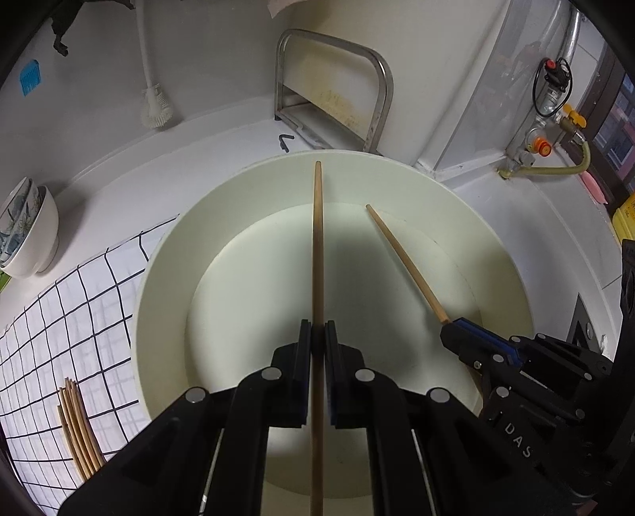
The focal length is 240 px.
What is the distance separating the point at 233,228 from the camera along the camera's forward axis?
0.198 m

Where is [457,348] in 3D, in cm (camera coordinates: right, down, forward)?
(9.0, 5.2, 13.1)

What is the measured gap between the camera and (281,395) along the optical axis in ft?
0.235

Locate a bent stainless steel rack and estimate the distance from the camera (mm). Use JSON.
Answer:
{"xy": [383, 81], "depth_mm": 161}

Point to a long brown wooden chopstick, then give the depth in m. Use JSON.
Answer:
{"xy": [317, 246], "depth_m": 0.150}

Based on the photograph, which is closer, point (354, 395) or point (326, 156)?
point (354, 395)

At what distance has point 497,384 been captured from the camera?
0.286 ft

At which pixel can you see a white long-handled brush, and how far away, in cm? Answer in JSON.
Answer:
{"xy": [155, 106], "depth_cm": 21.7}

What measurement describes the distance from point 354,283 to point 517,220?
0.367m

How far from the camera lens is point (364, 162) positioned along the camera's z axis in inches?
7.95

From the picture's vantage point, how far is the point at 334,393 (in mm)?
72

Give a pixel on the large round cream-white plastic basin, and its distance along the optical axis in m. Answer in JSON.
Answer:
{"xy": [166, 278], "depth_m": 0.140}

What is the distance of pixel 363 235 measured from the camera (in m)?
0.223

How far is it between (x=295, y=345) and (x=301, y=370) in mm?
19

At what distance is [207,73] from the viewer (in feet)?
0.773

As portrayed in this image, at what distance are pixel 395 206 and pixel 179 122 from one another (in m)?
0.324

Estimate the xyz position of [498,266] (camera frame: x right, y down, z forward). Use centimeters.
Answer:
(16.5, 0.0, 17.6)

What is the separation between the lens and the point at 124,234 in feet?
0.733

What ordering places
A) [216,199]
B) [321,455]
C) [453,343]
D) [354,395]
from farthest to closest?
[216,199] → [453,343] → [321,455] → [354,395]

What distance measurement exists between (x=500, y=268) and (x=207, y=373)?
0.844ft

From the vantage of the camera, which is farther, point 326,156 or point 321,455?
point 326,156

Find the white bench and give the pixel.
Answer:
(118,158)
